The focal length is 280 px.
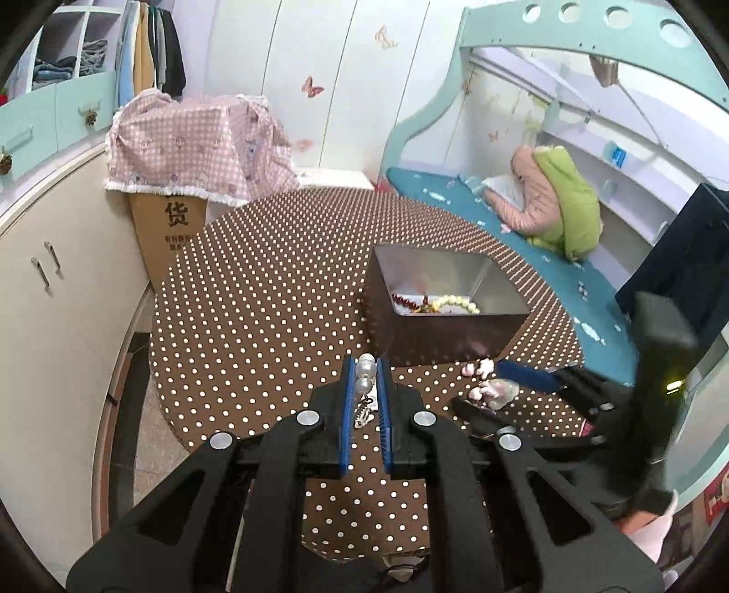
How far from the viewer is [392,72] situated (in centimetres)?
119.3

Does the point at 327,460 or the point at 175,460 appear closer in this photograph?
the point at 327,460

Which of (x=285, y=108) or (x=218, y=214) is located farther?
(x=285, y=108)

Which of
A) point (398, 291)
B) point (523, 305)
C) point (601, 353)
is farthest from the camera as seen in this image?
point (601, 353)

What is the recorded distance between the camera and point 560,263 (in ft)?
3.856

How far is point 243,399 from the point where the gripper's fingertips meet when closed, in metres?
0.120

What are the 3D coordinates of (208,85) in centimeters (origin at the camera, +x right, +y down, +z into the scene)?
(-82.6, -109.9, 99.9)

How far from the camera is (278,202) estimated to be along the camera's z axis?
0.436 meters

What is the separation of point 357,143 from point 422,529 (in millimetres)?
1697

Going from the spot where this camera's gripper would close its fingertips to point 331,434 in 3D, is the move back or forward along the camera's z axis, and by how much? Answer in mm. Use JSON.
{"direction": "back", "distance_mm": 57}

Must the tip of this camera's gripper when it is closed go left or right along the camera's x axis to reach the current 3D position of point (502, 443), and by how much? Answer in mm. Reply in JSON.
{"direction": "right", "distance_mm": 38}

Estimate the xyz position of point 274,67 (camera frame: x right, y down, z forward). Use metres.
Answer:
(-0.469, -1.185, 1.052)

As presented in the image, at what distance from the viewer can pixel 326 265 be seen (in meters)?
0.334

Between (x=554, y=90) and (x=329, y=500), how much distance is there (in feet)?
7.789

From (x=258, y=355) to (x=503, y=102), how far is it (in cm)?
200.6

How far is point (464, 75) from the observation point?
48.30 inches

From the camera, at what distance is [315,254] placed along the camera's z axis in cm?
34.7

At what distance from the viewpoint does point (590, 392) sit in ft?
0.464

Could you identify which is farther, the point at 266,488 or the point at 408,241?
the point at 408,241

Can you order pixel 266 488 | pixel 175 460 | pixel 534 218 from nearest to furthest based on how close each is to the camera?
pixel 266 488
pixel 175 460
pixel 534 218

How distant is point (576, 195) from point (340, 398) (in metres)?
1.547

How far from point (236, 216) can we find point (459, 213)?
1160 mm

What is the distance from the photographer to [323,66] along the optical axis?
3.649ft

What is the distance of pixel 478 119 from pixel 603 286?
4.170 ft

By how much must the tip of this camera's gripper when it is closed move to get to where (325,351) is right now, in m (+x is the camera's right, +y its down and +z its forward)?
(-0.034, 0.016, 0.111)

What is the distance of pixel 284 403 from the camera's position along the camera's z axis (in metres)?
0.196

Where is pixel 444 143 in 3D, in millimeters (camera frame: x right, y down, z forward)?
(511, -950, 1547)
